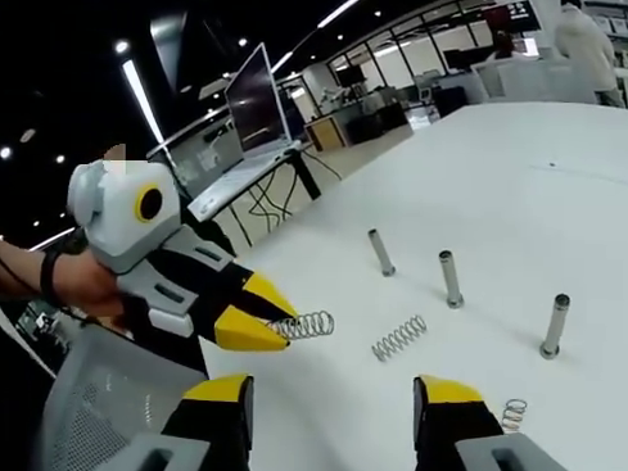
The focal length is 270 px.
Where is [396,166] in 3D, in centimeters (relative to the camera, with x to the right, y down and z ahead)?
(19.6, -17.1, 62.5)

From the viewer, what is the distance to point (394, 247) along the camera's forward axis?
34.8 cm

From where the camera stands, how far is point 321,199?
0.655m

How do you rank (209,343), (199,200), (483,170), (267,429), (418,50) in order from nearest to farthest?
(267,429)
(209,343)
(483,170)
(199,200)
(418,50)

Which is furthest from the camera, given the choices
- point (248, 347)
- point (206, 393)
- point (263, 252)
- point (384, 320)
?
point (263, 252)

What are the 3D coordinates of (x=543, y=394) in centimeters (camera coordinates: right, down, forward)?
(15.7, 10.4, 11.0)

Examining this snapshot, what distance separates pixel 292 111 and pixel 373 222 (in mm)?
5861

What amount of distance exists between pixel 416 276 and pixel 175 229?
24.7cm

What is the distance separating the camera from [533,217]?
254mm

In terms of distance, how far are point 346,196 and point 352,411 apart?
468 mm

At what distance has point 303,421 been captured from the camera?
0.630ft

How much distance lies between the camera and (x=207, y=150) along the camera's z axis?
5466 millimetres

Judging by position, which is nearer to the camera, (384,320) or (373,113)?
(384,320)

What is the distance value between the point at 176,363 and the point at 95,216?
0.237 meters

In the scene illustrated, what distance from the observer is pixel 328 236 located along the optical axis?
46.7cm

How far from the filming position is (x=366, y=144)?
4.552 metres

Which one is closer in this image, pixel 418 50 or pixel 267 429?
pixel 267 429

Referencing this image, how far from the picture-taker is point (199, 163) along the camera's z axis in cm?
542.9

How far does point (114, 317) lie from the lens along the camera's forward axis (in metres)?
0.201

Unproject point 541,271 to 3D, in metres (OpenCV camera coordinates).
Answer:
(0.219, 0.029, 0.193)

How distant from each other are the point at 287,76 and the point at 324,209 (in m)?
6.083

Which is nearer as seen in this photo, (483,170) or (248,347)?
(248,347)

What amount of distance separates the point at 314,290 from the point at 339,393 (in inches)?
6.42
